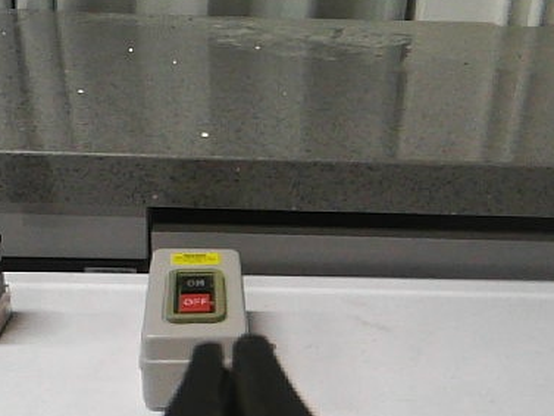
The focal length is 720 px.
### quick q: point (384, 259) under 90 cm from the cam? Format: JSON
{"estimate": true}

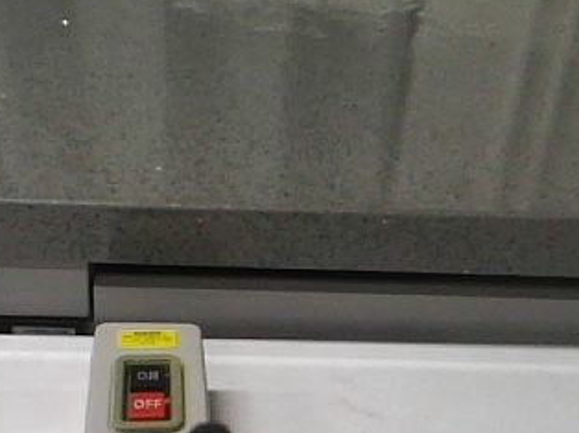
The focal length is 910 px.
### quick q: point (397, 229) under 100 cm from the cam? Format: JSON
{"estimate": true}

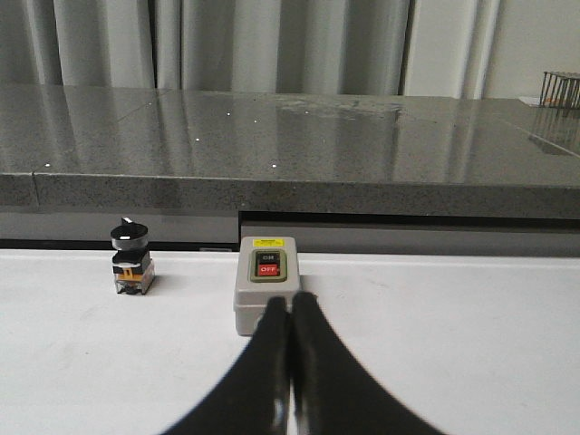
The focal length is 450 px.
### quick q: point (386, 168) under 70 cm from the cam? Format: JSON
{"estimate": true}

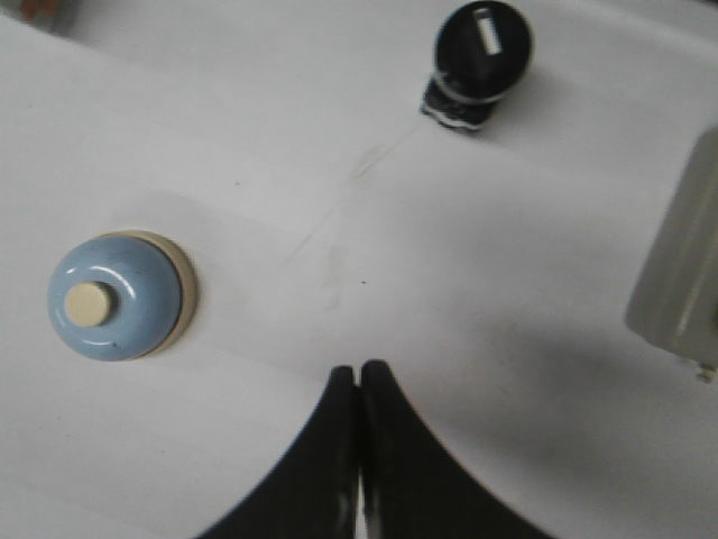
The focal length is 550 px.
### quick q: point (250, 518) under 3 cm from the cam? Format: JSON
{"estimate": false}

